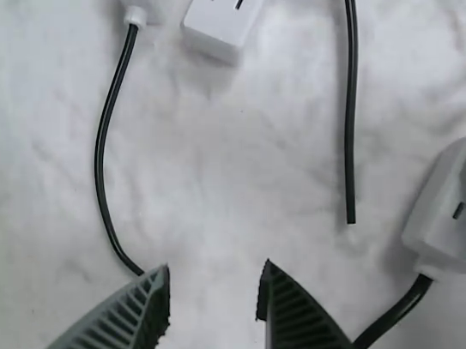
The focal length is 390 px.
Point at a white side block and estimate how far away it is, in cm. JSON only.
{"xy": [439, 213], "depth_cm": 14.3}
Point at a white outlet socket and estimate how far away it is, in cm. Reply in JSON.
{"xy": [217, 22], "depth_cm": 16.3}
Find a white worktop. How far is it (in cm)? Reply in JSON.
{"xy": [21, 172], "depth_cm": 19.6}
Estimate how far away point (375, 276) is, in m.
0.163
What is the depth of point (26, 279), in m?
0.190
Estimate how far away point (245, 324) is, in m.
0.171
